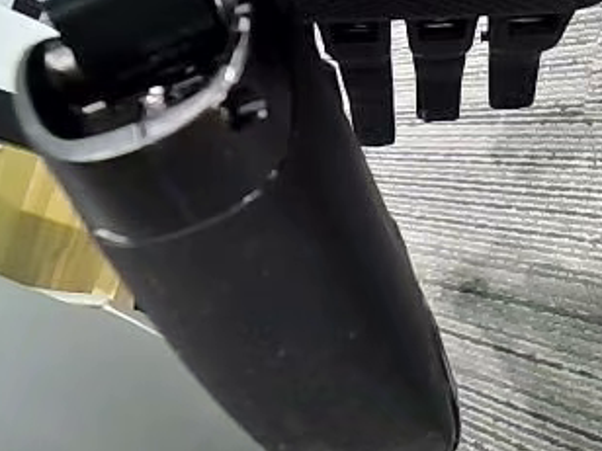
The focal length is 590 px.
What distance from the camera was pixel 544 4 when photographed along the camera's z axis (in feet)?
0.211

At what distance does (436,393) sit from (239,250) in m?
0.052

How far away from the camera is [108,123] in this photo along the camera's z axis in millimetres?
60

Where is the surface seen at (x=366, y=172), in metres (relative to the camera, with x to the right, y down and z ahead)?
(0.009, -0.007, 0.077)

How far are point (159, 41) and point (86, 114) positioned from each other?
0.012 m

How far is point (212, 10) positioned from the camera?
0.055 meters

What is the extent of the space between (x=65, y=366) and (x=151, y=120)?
0.064 metres

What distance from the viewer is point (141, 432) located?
9.2 cm

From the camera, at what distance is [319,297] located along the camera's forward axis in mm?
74

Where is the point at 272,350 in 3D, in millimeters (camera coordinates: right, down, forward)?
(-3, 16, 78)

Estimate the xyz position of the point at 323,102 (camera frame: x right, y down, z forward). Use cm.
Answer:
(0.3, -1.4, 6.7)

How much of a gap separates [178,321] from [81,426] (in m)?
0.027

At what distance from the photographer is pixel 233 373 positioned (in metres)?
0.081

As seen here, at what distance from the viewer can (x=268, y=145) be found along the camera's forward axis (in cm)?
6.1

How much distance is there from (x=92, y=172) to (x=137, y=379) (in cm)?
5.9

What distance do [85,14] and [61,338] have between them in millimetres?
77

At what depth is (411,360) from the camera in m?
0.090

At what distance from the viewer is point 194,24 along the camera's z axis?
0.056 meters
